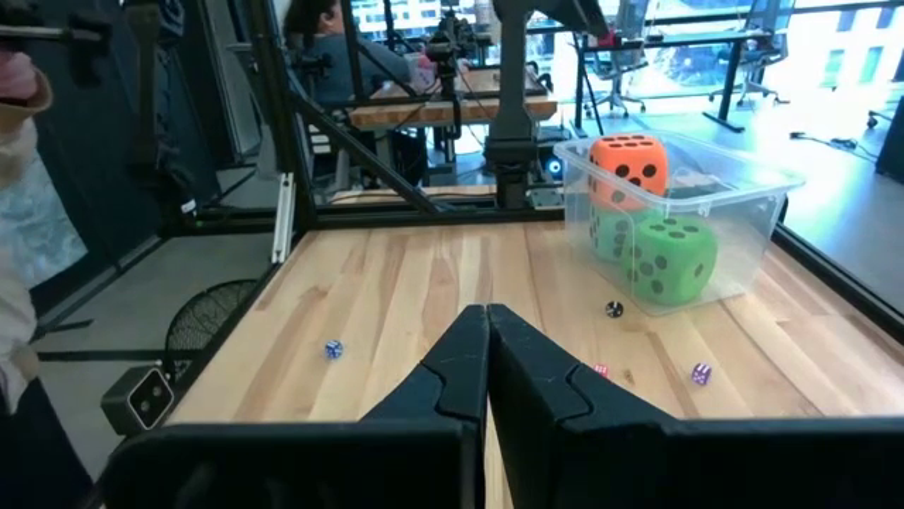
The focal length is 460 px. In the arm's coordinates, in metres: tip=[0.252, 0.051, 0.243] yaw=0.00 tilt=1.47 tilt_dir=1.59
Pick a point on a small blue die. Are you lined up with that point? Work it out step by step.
Small blue die: at (334, 347)
Where the gripper would land if lowered vertically: below the picture
Gap right in the picture ≈ -0.167 m
Gap up in the picture ≈ 0.313 m
Picture right, in the arm's axes = (cos(yaw), sin(yaw)) = (cos(0.00), sin(0.00)) = (1.000, 0.000)
Picture up, in the arm's axes = (-sin(yaw), cos(yaw)) = (0.000, 1.000)
Move = gap right × picture right + gap up × picture up = -0.167 × (1.000, 0.000) + 0.313 × (0.000, 1.000) = (-0.167, 0.313) m
Goal = tip + move = (0.252, 0.051) + (-0.167, 0.313) = (0.085, 0.364) m
Distance to move = √((-0.167)² + 0.313²) = 0.355 m
Lined up (within 0.02 m)? 0.355 ≥ 0.02, so no
